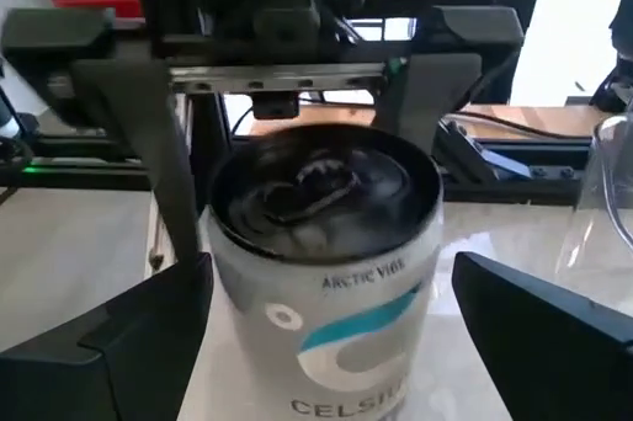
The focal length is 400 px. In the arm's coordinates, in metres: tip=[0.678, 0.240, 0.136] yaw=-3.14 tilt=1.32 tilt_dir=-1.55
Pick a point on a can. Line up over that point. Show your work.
Can: pixel (326, 213)
Where the gripper would land: (339, 269)
Gap right in the picture ≈ -0.002 m
Gap up in the picture ≈ 0.005 m
Picture right, in the arm's axes = (cos(yaw), sin(yaw)) = (cos(-3.14), sin(-3.14)) = (-1.000, -0.002)
Picture up, in the arm's axes = (-sin(yaw), cos(yaw)) = (0.002, -1.000)
Move = gap right × picture right + gap up × picture up = -0.002 × (-1.000, -0.002) + 0.005 × (0.002, -1.000) = (0.002, -0.005) m
Goal = tip + move = (0.678, 0.240) + (0.002, -0.005) = (0.680, 0.235) m
Distance to move = √(0.002² + (-0.005)²) = 0.005 m
Lined up already (within 0.02 m)? 0.005 < 0.02, so yes
